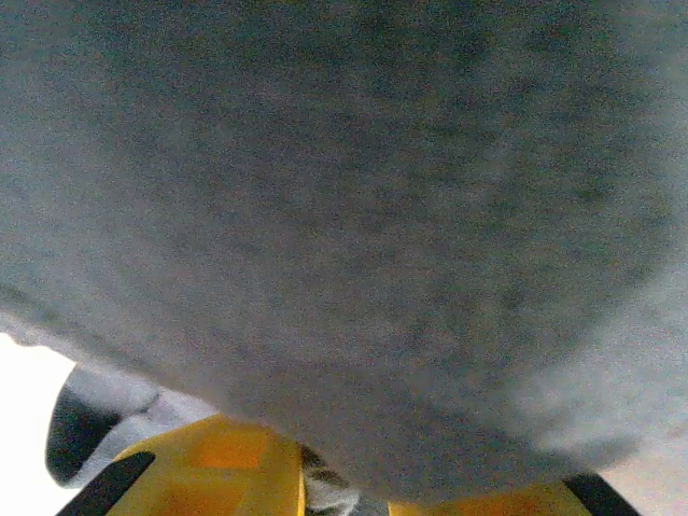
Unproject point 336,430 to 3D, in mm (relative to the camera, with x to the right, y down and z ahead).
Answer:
(-1, 27, 67)

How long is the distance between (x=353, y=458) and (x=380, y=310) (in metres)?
0.03

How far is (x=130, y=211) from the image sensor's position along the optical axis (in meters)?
0.06

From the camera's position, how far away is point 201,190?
0.06 m

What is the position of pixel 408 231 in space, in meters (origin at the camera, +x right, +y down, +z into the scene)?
(0.009, -0.004, 0.059)

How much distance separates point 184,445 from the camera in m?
0.07

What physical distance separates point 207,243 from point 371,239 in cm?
2.4

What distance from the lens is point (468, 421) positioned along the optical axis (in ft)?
0.20

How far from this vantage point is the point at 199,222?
6.2cm

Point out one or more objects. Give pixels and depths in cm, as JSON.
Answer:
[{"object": "grey cloth", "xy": [345, 194], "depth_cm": 5.8}]

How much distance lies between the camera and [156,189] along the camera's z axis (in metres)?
0.06

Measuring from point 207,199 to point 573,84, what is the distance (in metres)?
0.05

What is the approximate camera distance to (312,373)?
0.07 m

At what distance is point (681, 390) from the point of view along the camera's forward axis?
0.202 ft

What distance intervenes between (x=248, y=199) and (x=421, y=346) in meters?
0.03
